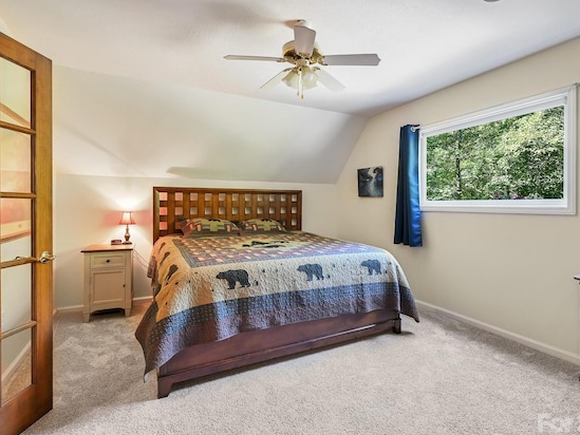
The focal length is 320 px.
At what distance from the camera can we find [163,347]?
6.32ft

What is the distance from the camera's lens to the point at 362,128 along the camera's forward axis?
456 cm

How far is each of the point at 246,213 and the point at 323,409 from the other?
3.26 meters

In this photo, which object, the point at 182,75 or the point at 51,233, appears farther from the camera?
the point at 182,75

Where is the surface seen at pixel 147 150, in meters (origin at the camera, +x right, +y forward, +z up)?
(-1.71, 3.94, 0.81)

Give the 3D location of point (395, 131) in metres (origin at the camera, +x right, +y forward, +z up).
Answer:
(1.37, 3.99, 1.10)

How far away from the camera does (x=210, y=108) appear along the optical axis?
3.71 metres

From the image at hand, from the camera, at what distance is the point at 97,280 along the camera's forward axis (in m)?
3.43

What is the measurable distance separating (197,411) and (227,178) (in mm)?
3287

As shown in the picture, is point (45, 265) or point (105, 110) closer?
point (45, 265)

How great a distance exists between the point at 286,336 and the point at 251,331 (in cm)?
31

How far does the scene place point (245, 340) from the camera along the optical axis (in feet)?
7.51

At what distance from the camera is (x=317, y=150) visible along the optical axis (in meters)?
4.65

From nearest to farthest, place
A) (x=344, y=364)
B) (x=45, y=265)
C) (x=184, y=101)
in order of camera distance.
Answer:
(x=45, y=265) < (x=344, y=364) < (x=184, y=101)

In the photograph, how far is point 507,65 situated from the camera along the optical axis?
274cm

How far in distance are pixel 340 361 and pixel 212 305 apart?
1.08m

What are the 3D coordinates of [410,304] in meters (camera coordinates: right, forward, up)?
(1.11, 2.82, -0.80)

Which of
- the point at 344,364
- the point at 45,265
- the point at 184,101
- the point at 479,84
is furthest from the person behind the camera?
the point at 184,101

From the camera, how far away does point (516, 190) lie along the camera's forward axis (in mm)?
2801

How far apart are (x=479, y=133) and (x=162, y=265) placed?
3.31 metres

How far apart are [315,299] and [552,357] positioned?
6.44 feet

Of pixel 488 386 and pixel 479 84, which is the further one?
pixel 479 84

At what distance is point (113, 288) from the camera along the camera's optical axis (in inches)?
137
